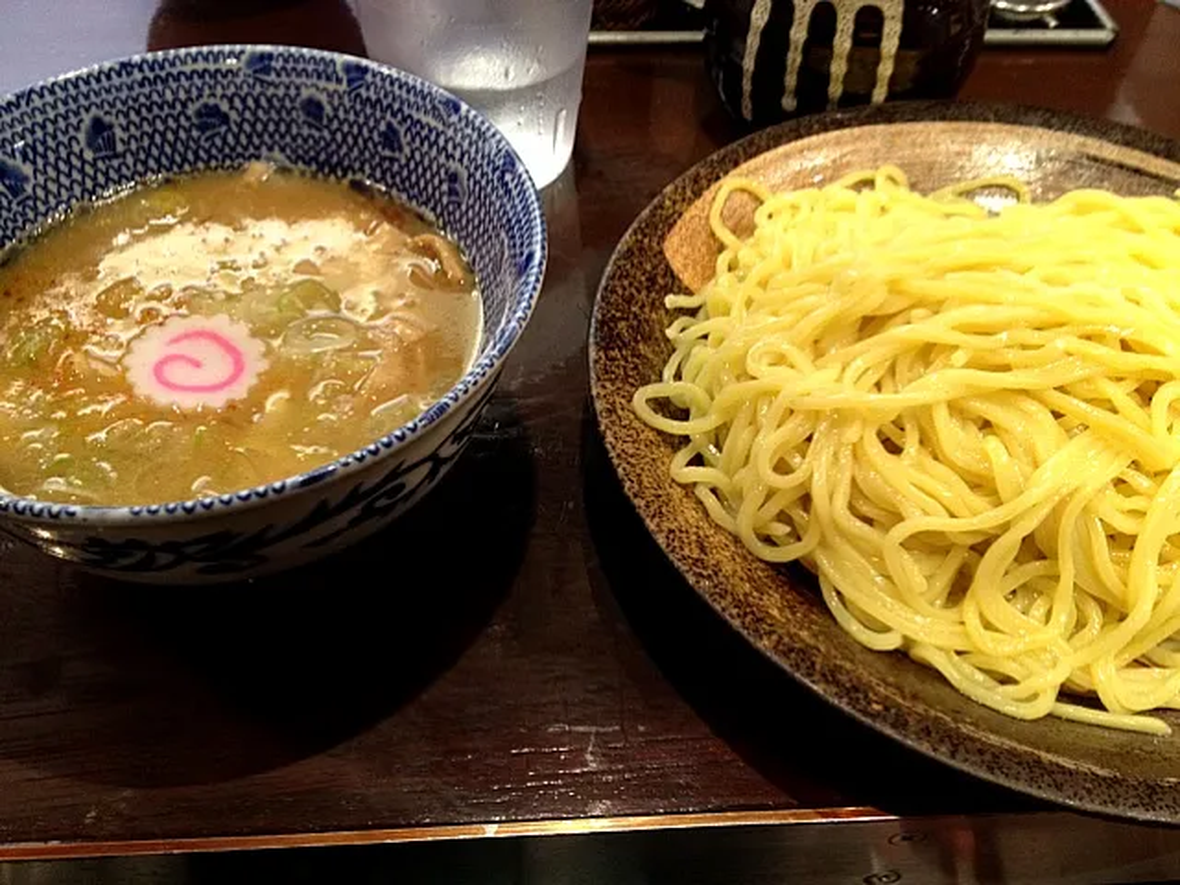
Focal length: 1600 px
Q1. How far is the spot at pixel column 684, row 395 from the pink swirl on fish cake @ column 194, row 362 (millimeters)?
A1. The distance is about 163 millimeters.

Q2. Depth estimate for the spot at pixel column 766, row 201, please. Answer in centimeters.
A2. Its depth is about 61.1 centimeters.

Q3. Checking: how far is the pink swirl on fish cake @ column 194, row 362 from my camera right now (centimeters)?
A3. Close to 46.7 centimeters.

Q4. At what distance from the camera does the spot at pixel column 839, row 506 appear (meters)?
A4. Roughly 0.500 meters.

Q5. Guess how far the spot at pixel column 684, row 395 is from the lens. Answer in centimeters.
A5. Roughly 53.6 centimeters.

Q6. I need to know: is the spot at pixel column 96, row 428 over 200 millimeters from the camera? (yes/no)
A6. Yes.

